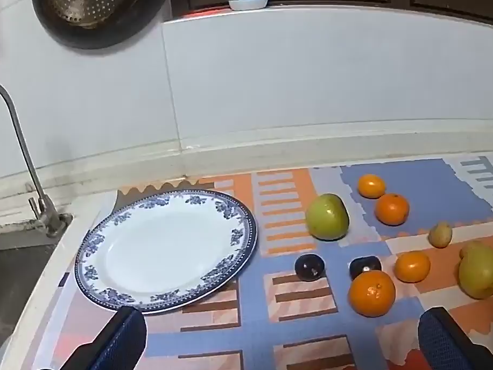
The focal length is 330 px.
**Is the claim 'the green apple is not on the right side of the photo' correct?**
no

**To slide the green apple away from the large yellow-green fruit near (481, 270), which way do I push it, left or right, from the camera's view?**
left

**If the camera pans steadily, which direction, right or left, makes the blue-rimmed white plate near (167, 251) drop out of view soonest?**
right

